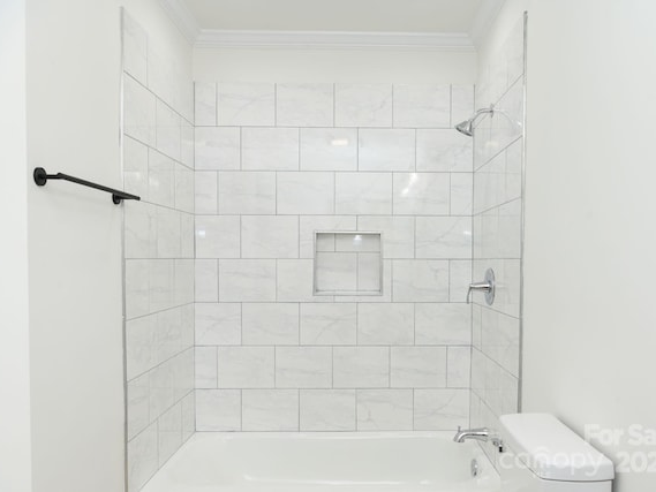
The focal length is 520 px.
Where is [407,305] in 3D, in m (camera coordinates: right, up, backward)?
(0.45, -0.34, -2.94)

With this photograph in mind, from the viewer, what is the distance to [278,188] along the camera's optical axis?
9.63 feet

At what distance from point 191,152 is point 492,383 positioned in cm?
200

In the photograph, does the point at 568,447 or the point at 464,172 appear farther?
the point at 464,172

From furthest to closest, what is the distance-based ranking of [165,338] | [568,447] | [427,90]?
[427,90] > [165,338] > [568,447]

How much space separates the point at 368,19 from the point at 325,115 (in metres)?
0.55

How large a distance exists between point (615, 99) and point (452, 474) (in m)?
2.18

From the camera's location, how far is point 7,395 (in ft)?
4.55

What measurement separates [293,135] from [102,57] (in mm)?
1254

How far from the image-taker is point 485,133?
2590 millimetres

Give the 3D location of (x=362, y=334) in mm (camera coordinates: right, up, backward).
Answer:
(198, -508, -2945)

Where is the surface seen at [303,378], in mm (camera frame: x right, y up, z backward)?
(-138, -759, -2951)

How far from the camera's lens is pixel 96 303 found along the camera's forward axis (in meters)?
1.78

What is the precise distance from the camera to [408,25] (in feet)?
9.11

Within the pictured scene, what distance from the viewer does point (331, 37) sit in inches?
113

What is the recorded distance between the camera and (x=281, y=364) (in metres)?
2.95

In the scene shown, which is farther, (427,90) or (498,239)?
(427,90)

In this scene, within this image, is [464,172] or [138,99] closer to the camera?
[138,99]

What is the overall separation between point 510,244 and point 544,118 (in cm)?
58

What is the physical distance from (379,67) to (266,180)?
0.91 metres

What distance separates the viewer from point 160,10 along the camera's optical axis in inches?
95.7

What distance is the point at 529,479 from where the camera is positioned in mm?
1353

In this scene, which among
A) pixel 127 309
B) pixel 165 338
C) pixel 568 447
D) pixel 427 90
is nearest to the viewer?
pixel 568 447
